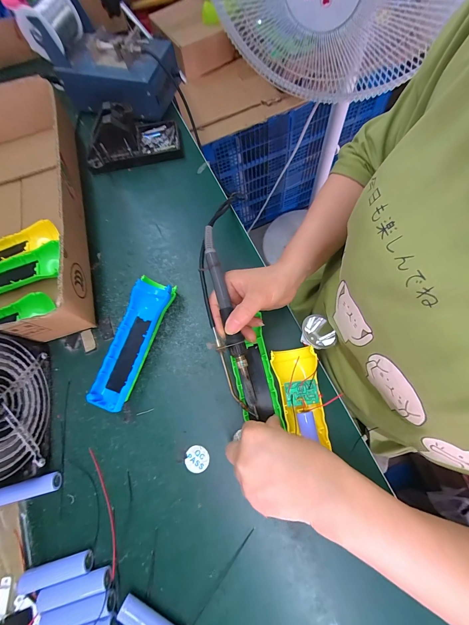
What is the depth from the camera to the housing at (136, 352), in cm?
32.8
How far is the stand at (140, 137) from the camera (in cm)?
43.3
